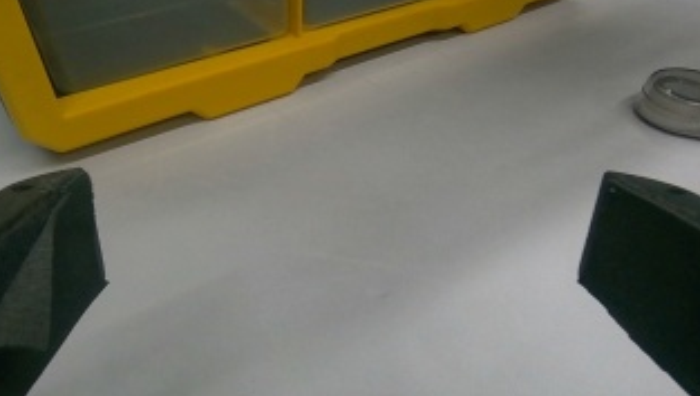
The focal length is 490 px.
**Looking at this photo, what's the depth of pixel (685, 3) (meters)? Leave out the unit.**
0.402

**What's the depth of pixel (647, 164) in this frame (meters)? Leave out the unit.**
0.232

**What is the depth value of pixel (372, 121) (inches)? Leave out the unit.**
9.6

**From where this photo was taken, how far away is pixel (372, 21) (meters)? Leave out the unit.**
0.277

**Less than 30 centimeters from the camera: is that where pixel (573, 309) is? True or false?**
True.

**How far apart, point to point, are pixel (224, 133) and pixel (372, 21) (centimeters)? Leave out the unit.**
11.0

